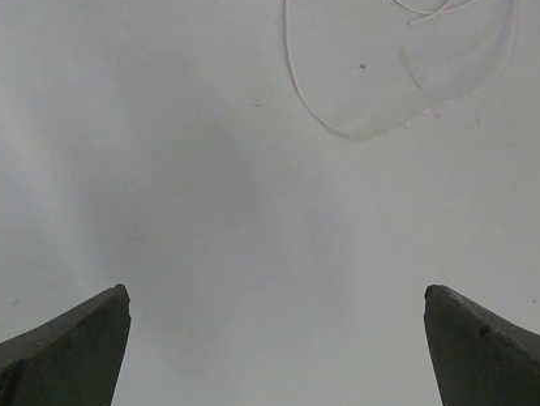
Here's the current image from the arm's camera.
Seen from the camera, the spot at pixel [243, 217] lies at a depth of 316 millimeters.
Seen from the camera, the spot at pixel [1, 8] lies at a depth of 314 millimeters.
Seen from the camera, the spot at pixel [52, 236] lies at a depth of 310 millimeters.
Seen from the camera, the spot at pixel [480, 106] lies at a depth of 326 millimeters.
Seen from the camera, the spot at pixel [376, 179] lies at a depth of 321 millimeters.
